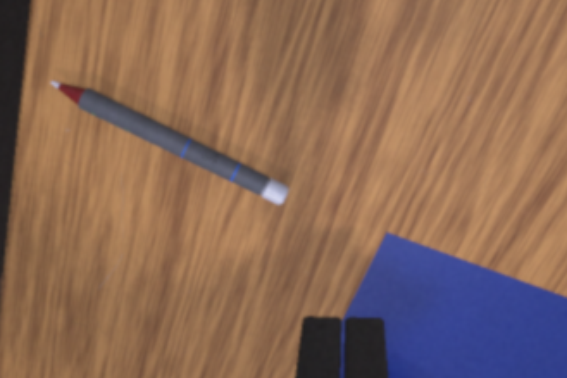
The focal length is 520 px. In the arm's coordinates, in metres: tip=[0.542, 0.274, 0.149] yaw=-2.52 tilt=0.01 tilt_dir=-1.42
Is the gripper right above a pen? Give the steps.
Pen: pixel (174, 142)
Where the gripper would land: (345, 205)
Offset right in the image ≈ -0.064 m
Offset up in the image ≈ 0.029 m
Image right, in the arm's axes = (cos(yaw), sin(yaw)) = (cos(-2.52), sin(-2.52)) = (-0.813, -0.582)
Image up, in the arm's axes = (-sin(yaw), cos(yaw)) = (0.582, -0.813)
Move = offset right × image right + offset up × image up = -0.064 × (-0.813, -0.582) + 0.029 × (0.582, -0.813) = (0.069, 0.014) m
New position = tip + move = (0.542, 0.274) + (0.069, 0.014) = (0.611, 0.288) m
Length of the move = √(0.069² + 0.014²) = 0.070 m
Lined up (within 0.02 m)? 0.070 ≥ 0.02, so no
